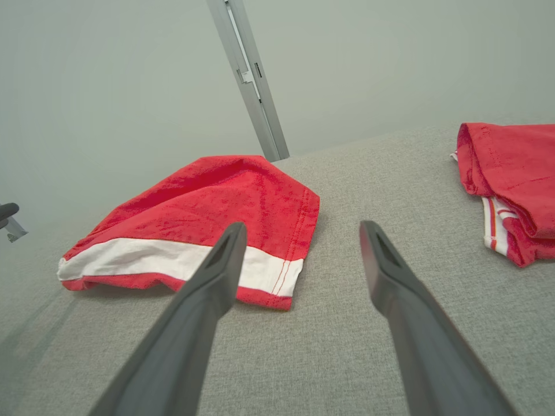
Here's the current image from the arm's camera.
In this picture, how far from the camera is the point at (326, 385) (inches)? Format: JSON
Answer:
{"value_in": 7.1}
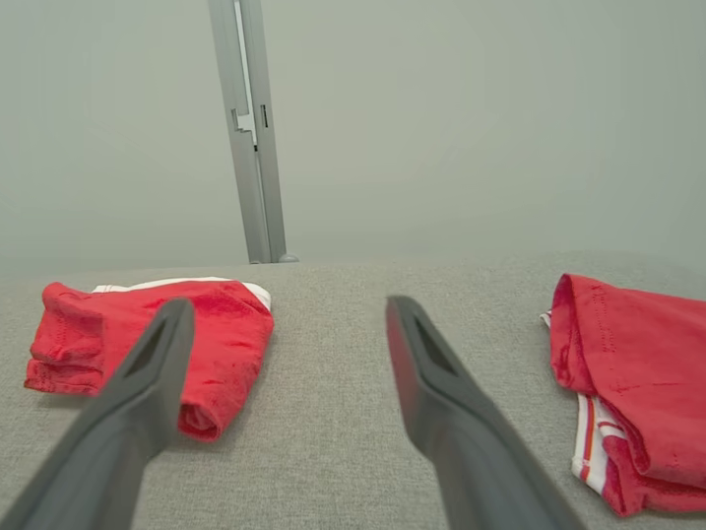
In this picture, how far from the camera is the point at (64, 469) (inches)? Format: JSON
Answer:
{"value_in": 2.4}
